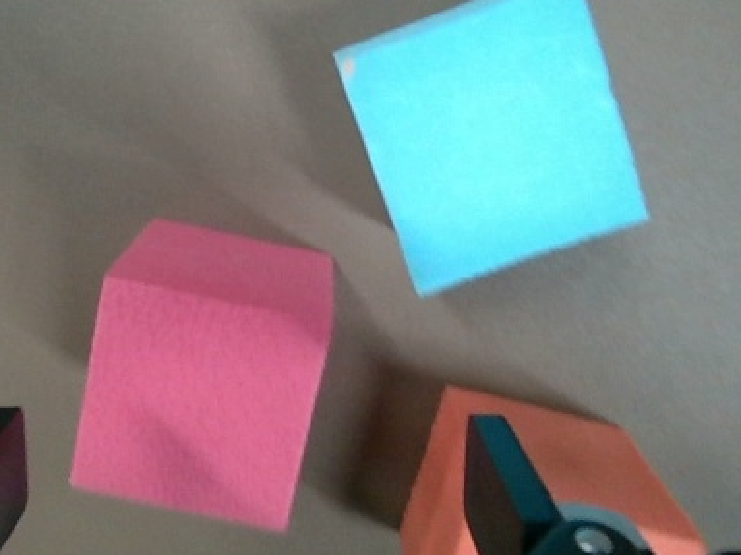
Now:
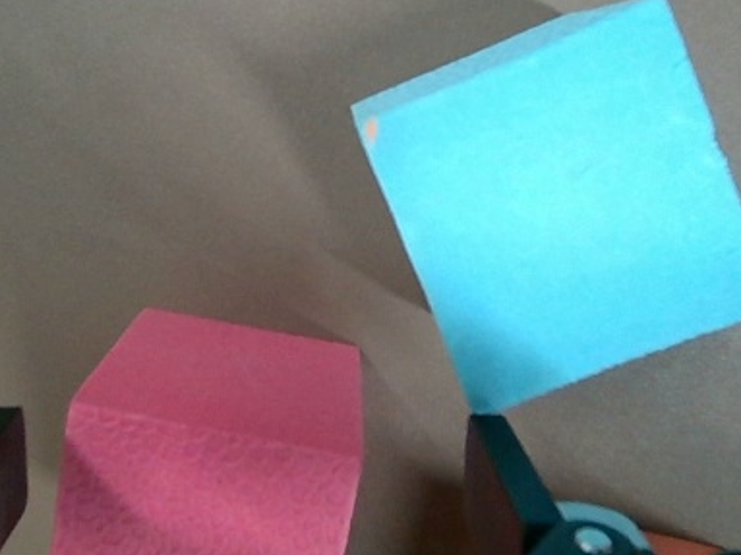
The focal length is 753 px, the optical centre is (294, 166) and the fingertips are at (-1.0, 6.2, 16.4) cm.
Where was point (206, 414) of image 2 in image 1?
[212, 291]
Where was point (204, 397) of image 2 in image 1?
[209, 282]
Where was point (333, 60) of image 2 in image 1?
[319, 15]
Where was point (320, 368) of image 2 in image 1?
[299, 270]
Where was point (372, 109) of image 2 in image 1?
[350, 54]
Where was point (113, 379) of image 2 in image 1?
[135, 264]
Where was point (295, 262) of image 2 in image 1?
[280, 182]
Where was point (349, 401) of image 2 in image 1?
[323, 296]
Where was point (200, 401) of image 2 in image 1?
[206, 283]
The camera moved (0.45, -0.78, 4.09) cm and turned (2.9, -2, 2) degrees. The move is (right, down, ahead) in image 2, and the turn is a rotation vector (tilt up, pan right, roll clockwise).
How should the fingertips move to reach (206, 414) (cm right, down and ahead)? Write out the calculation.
Match in image 1: (212, 291)
Lens distortion: small
Corrected for the turn = (212, 291) rotated by (-2.9, 2, -2) degrees = (243, 332)
Parallax in y = 332 - 414 = -82 px
Pixels from centre = 332 - 166 = 166 px
Depth = (focal length * move down - pixels from centre * move ahead) / parallax = (753 * (-0.78) - 166 * 4.09) / (-82) = (-587.34 - 678.94) / (-82) = -1266.28 / (-82) = 15.4 cm
Right of the camera = (x - centre x) * depth / focal length = (206 - 294) * 15.4 / 753 = -1.8 cm
Down from the camera = (y - centre y) * depth / focal length = (414 - 166) * 15.4 / 753 = 5.1 cm
Offset = (right, down, depth) - fingertips = (-1.8, 5.1, 15.4) - (-1.0, 6.2, 16.4) = (-0.8, -1.1, -1.0) cm
If I closed now, would that point be between the fingertips? maybe
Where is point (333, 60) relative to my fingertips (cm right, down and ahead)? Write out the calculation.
Match in image 1: (319, 15)
Lens distortion: small
Corrected for the turn = (319, 15) rotated by (-2.9, 2, -2) degrees = (340, 53)
Parallax in x = 340 - 333 = 7 px, too small to triangulate
Depth by eye ≈ 19.3 cm
Right of the camera = (x - centre x) * depth / focal length = (333 - 294) * 19.3 / 753 = 1.0 cm
Down from the camera = (y - centre y) * depth / focal length = (60 - 166) * 19.3 / 753 = -2.7 cm
Offset = (right, down, depth) - fingertips = (1.0, -2.7, 19.3) - (-1.0, 6.2, 16.4) = (2.0, -8.9, 2.9) cm
If I closed now, would that point be between the fingertips? no
